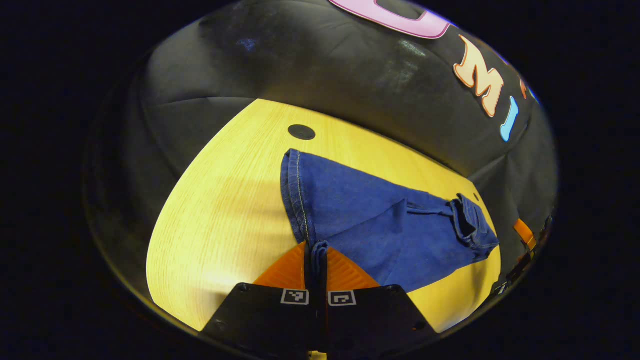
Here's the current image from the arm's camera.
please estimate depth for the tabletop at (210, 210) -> 14.7 cm or so.
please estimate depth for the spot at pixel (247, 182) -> 19.1 cm or so.
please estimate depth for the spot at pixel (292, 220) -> 17.5 cm or so.
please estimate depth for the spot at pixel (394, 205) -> 23.7 cm or so.
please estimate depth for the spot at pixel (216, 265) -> 11.2 cm or so.
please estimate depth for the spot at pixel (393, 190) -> 26.4 cm or so.
